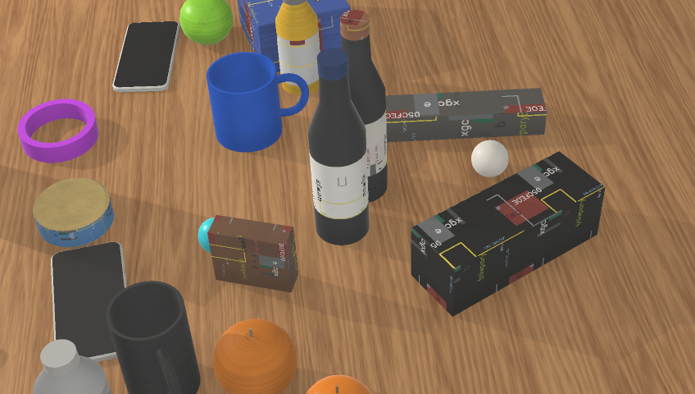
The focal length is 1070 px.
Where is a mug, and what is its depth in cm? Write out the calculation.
Pixel: (252, 109)
Edge pixels: (212, 107), (308, 91)
Span in pixels = √((308 - 212)² + (107 - 91)²) = 97 px
Physical span ≈ 11.8 cm
Distance = focal length × physical span / span in pixels = 1070 × 11.8 / 97 = 130.2 cm
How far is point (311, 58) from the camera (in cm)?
133.9
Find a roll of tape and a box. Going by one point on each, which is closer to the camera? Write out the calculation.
Roll of tape: pixel (63, 147), depth ≈ 128.2 cm
Box: pixel (505, 231), depth ≈ 107.8 cm
Comparison: 107.8 < 128.2
Answer: box
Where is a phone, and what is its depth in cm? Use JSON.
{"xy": [87, 296], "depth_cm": 112.3}
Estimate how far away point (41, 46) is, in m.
1.474
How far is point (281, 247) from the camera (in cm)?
108.1
